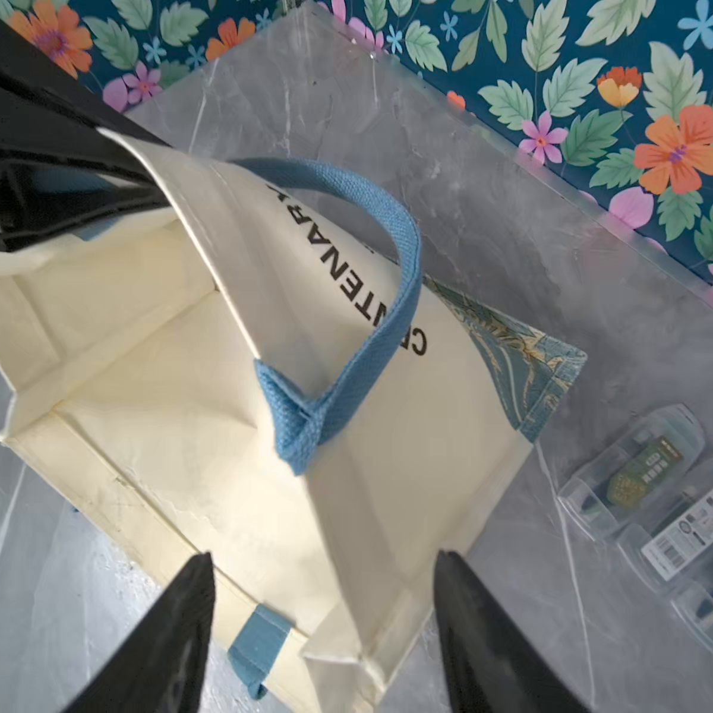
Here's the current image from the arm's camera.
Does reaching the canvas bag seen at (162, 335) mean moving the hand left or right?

Left.

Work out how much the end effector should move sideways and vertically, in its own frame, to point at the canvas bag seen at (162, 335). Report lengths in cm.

Left 12.5 centimeters; down 5.1 centimeters.

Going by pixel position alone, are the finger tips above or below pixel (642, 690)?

Above.

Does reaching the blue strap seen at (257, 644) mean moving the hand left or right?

Left.

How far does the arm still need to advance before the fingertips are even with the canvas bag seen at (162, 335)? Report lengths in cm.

23.7 centimeters.

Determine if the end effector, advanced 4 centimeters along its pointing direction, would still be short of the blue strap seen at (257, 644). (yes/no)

Yes.

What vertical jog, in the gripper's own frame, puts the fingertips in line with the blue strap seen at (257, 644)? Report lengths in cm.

Down 19.0 centimeters.

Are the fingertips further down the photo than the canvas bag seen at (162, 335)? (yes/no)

Yes.

